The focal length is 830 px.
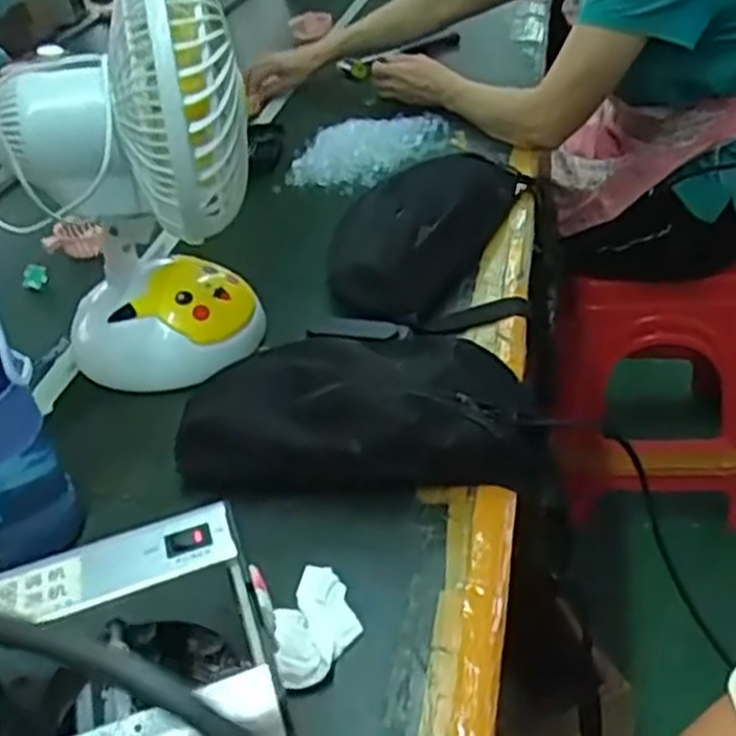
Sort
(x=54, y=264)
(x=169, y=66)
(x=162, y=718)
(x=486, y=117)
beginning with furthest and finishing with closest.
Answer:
(x=486, y=117)
(x=54, y=264)
(x=169, y=66)
(x=162, y=718)

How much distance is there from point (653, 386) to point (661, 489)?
1.247 ft

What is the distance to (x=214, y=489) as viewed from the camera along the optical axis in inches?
24.13

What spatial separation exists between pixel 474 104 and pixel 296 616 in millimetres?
768

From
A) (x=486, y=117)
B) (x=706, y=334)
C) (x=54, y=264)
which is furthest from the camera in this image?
(x=706, y=334)

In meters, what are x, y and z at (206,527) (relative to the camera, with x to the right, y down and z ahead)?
(-0.076, 0.075, 0.399)

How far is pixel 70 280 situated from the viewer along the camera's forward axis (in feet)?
3.18

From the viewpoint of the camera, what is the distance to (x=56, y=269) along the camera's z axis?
3.153 ft

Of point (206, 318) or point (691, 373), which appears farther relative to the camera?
point (691, 373)

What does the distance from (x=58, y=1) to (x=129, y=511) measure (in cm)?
161.1

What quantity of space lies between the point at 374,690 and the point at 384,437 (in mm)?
161

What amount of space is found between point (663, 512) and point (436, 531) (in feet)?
3.06

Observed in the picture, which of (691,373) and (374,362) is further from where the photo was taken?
(691,373)

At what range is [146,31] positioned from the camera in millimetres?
538

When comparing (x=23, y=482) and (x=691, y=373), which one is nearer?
(x=23, y=482)

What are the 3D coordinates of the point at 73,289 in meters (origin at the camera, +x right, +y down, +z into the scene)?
(-0.338, -0.091, 0.970)

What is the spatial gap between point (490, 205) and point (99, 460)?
1.514 ft

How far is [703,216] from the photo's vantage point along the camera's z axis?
110.9 cm

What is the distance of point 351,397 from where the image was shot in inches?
22.63

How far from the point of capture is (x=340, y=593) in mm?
531

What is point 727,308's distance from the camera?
1.20m

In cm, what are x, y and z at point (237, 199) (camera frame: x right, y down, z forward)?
(-9.7, -12.5, 61.7)

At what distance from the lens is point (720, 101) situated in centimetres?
104.7
